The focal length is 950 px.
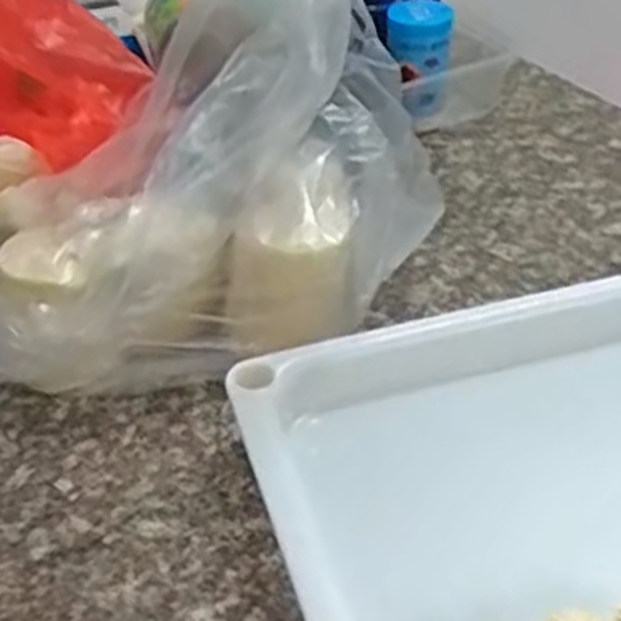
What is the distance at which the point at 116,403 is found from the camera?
51.0cm

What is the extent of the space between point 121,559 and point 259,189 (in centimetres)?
20.1

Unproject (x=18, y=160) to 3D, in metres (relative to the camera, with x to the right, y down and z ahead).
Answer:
(-0.182, -0.094, 0.585)

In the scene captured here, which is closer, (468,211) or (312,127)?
(312,127)

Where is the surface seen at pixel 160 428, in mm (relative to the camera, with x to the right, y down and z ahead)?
(-79, 62, 494)

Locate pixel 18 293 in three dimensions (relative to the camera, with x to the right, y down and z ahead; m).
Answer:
(-0.150, -0.009, 0.481)

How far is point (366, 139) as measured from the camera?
0.532 meters

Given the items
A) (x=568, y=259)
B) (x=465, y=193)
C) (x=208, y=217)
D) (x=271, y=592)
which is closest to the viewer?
(x=271, y=592)

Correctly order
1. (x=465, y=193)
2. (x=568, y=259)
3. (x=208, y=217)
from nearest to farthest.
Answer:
1. (x=208, y=217)
2. (x=568, y=259)
3. (x=465, y=193)

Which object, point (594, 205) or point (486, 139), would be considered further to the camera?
point (486, 139)

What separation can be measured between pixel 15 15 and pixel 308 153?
0.772 ft

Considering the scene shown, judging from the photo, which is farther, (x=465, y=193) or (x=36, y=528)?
(x=465, y=193)

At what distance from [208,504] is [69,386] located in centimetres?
11.5

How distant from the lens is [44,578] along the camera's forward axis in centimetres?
42.2

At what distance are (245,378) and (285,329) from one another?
0.195ft

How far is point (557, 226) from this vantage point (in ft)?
2.068

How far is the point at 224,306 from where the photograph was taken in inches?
20.72

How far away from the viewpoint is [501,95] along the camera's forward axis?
2.572ft

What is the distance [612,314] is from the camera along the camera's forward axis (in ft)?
1.617

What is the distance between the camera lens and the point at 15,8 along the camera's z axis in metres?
0.607

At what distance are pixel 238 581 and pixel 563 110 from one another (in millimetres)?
494

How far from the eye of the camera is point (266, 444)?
0.433m
